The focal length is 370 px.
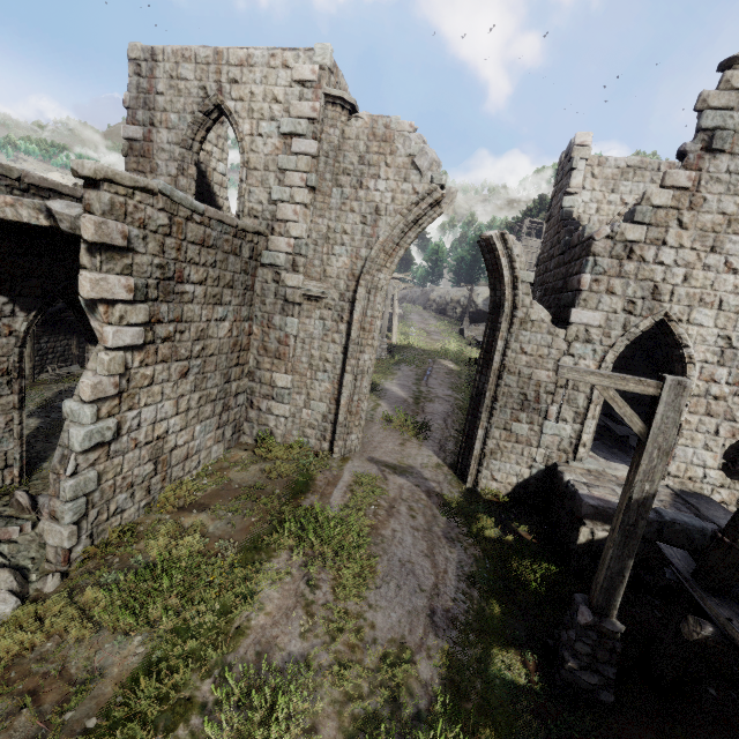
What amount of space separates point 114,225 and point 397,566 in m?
7.76

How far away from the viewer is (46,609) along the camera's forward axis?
5484 millimetres

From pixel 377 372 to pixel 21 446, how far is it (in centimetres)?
1432

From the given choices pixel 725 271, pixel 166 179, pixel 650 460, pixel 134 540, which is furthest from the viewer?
pixel 166 179

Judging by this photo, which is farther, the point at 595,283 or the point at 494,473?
the point at 494,473

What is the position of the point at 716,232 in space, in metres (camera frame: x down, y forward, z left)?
(-3.11, 8.40, -7.89)

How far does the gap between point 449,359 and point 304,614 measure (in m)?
20.0

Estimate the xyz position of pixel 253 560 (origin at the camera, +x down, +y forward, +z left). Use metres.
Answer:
(3.60, 6.96, 2.19)

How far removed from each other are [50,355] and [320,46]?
54.7 feet

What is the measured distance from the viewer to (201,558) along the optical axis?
273 inches

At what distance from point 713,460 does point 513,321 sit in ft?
19.3

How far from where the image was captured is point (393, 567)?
7.16 meters

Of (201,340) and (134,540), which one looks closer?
(134,540)

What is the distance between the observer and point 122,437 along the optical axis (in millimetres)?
6938

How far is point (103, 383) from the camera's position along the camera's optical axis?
6207 millimetres

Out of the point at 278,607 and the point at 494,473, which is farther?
the point at 494,473

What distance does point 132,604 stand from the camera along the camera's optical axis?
5645 millimetres

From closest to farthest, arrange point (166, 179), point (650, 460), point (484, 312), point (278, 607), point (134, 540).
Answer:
point (650, 460) < point (278, 607) < point (134, 540) < point (166, 179) < point (484, 312)

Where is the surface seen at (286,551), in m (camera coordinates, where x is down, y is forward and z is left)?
(3.54, 7.20, 1.61)

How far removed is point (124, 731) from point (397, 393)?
1342 cm

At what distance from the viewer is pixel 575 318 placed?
363 inches

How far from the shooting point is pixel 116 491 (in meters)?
7.02

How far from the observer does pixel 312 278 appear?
1032cm
